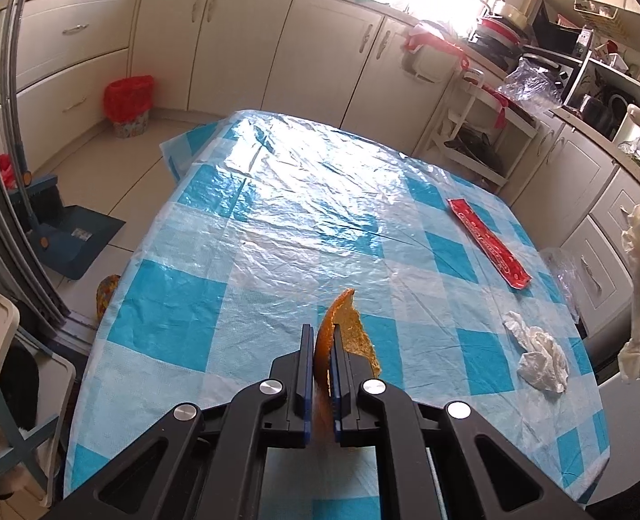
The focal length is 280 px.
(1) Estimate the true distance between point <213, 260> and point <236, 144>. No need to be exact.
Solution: 16 centimeters
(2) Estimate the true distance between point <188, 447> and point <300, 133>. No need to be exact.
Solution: 35 centimeters
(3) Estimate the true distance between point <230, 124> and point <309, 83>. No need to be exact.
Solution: 94 centimeters
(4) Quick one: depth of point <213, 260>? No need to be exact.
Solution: 16 centimeters
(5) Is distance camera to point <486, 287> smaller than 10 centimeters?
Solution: no
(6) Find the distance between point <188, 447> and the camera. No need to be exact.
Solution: 5 centimeters
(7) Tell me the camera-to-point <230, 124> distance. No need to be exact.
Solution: 28 centimeters
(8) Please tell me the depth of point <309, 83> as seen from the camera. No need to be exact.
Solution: 101 centimeters
